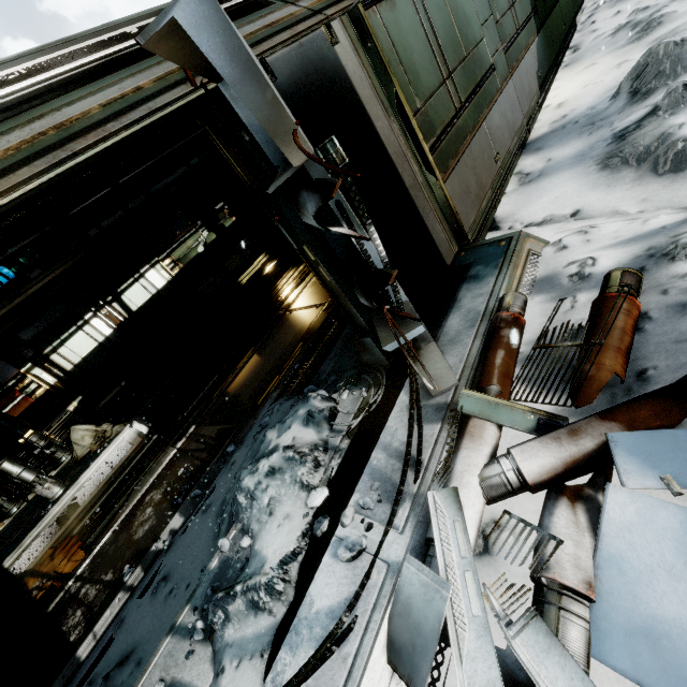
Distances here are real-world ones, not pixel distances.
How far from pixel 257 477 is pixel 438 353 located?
2.01 metres

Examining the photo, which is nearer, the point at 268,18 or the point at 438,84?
the point at 268,18

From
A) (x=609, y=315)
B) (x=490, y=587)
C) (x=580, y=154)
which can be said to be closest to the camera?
(x=490, y=587)

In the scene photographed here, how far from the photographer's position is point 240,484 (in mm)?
3230

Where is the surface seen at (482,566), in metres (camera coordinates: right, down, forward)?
(0.86, 1.38, 2.12)

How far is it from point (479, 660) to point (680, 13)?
34.0 feet

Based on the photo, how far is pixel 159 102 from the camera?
222cm

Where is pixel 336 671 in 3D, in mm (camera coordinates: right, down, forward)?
(-39, 1853, 1940)

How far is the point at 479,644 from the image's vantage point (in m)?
1.63

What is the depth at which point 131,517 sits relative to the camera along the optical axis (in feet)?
17.7

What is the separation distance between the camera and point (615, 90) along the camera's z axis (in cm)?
552

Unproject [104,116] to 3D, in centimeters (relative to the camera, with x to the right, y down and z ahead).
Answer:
(-144, -137, 208)

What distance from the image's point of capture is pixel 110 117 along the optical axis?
6.81ft

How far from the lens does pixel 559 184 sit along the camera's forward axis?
466 cm

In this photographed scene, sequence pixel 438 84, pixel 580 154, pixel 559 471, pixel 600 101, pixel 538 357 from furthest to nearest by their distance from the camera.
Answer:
pixel 600 101 > pixel 580 154 > pixel 438 84 > pixel 538 357 > pixel 559 471

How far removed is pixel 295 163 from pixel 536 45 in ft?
27.0

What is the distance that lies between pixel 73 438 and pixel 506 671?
9068 mm

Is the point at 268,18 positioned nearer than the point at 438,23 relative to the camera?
Yes

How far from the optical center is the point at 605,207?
159 inches

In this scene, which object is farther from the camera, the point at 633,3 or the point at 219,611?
the point at 633,3

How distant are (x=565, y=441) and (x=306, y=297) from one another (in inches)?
250

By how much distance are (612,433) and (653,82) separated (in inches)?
214

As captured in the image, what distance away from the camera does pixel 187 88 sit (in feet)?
7.68
